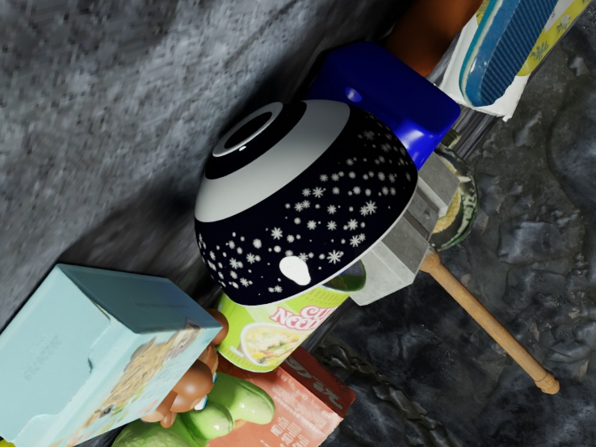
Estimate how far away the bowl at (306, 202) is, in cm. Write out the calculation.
Edges: (196, 198), (412, 196)
Actual size parallel to the image plane ≈ 11.1 cm
Size in the image = √((412 − 196)² + (198 − 196)²) = 216 px
Focal length ≈ 740 px
Depth = focal length × actual size / size in the image = 740 × 11.1 / 216 = 38.0 cm
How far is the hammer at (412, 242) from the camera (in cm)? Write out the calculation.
Edges: (354, 293), (559, 389)
Actual size parallel to the image plane ≈ 23.6 cm
Size in the image = √((559 − 354)² + (389 − 293)²) = 226 px
Depth = focal length × actual size / size in the image = 740 × 23.6 / 226 = 77.3 cm
